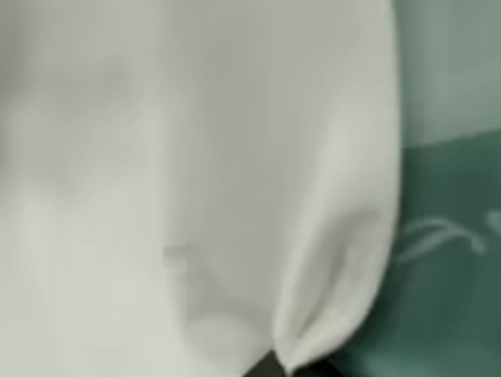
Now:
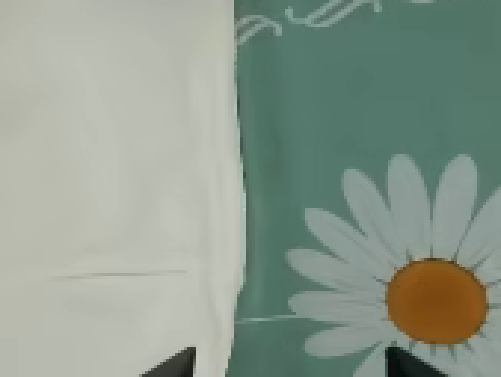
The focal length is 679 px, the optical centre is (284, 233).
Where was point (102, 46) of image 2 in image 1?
[87, 239]
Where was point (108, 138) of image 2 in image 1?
[116, 342]
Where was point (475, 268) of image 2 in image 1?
out of view
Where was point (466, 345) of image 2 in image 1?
out of view
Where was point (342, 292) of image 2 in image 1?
out of view
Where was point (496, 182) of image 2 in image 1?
out of view
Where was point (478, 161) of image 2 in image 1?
out of view
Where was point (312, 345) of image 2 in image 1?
out of view
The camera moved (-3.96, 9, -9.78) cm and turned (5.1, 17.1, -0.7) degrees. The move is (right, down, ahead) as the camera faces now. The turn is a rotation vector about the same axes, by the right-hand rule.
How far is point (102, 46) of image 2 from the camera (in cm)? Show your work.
In image 1: (87, 239)
Lens distortion: small
With the camera's turn undone = (87, 239) rotated by (-5.1, -17.1, 0.7) degrees = (-164, 301)
Parallax in x = -164 − 102 = -266 px
Pixels from centre = -164 − 284 = -448 px
Depth = (focal length × move right − pixels from centre × move ahead) ÷ parallax = (679 × (-3.96) − (-448) × (-9.78)) ÷ (-266) = (-2688.84 − 4381.44) ÷ (-266) = -7070.28 ÷ (-266) = 26.6 cm
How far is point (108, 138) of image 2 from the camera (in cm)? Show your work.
In image 1: (116, 342)
Lens distortion: small
With the camera's turn undone = (116, 342) rotated by (-5.1, -17.1, 0.7) degrees = (-132, 421)
Parallax in y = 421 − 138 = 283 px
Pixels from centre = 421 − 233 = 188 px
Depth = (focal length × move down − pixels from centre × move ahead) ÷ parallax = (679 × 9 − 188 × (-9.78)) ÷ 283 = (6111 − (-1838.64)) ÷ 283 = 7949.64 ÷ 283 = 28.1 cm
